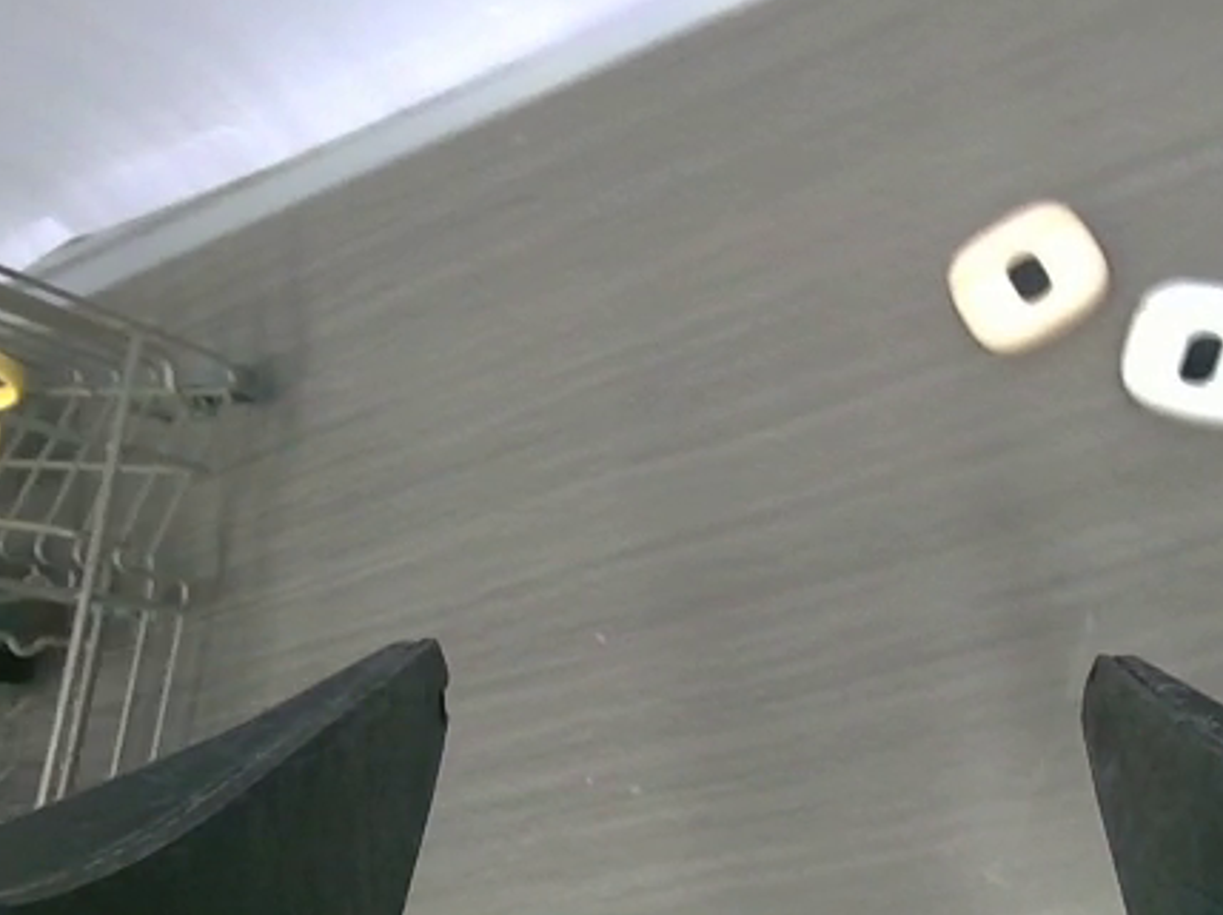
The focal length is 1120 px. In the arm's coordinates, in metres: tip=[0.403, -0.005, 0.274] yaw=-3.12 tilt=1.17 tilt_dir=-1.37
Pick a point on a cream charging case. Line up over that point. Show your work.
Cream charging case: pixel (1030, 277)
Where the gripper would land: (1062, 776)
Gap right in the image ~ 0.002 m
Gap up in the image ~ 0.174 m
Image right, in the arm's axes = (cos(yaw), sin(yaw)) = (cos(-3.12), sin(-3.12)) = (-1.000, -0.022)
Image up, in the arm's axes = (-sin(yaw), cos(yaw)) = (0.022, -1.000)
Move = gap right * image right + gap up * image up = 0.002 * (-1.000, -0.022) + 0.174 * (0.022, -1.000) = (0.002, -0.174) m
Goal = tip + move = (0.403, -0.005) + (0.002, -0.174) = (0.405, -0.179) m
Distance to move = sqrt(0.002**2 + (-0.174)**2) = 0.174 m
Lined up before the move (within 0.02 m)? 0.174 >= 0.02, so no
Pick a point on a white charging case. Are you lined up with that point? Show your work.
White charging case: pixel (1207, 352)
Where the gripper would land: (1062, 776)
Gap right in the image ~ 0.059 m
Gap up in the image ~ 0.134 m
Image right, in the arm's axes = (cos(yaw), sin(yaw)) = (cos(-3.12), sin(-3.12)) = (-1.000, -0.022)
Image up, in the arm's axes = (-sin(yaw), cos(yaw)) = (0.022, -1.000)
Move = gap right * image right + gap up * image up = 0.059 * (-1.000, -0.022) + 0.134 * (0.022, -1.000) = (-0.056, -0.135) m
Goal = tip + move = (0.403, -0.005) + (-0.056, -0.135) = (0.347, -0.140) m
Distance to move = sqrt((-0.056)**2 + (-0.135)**2) = 0.146 m
Lined up (within 0.02 m)? 0.146 >= 0.02, so no
